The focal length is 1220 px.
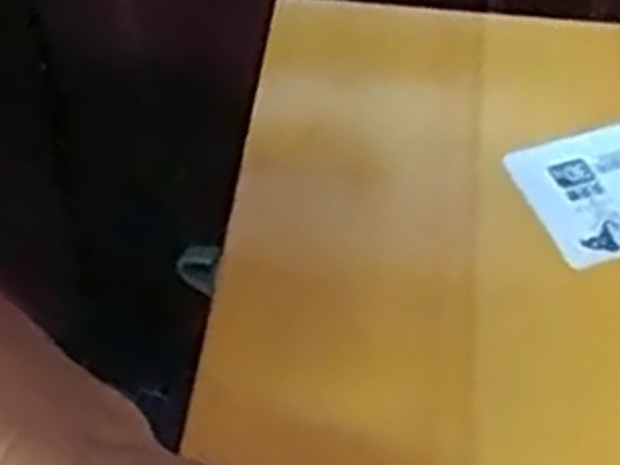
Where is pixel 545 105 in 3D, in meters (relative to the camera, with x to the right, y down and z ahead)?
(0.079, -0.043, 0.413)

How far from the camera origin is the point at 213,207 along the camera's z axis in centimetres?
65.7

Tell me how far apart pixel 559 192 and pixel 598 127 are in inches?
1.27

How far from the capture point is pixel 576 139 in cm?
39.7

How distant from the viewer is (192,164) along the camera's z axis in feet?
2.12

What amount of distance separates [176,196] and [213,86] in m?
0.07

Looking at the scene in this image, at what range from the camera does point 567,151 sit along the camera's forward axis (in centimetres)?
39.5

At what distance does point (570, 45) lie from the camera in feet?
1.42

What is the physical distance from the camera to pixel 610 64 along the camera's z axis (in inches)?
16.82

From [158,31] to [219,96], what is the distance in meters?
0.04

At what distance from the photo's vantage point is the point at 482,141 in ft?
1.31

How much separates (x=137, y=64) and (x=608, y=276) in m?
0.33

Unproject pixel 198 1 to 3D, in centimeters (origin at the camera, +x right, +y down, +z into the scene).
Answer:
(-5.5, -11.4, 59.5)

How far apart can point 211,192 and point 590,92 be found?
0.900ft

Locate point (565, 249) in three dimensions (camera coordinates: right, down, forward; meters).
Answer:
(0.078, 0.005, 0.374)

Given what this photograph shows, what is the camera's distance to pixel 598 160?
0.39m

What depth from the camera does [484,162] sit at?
39.5 cm
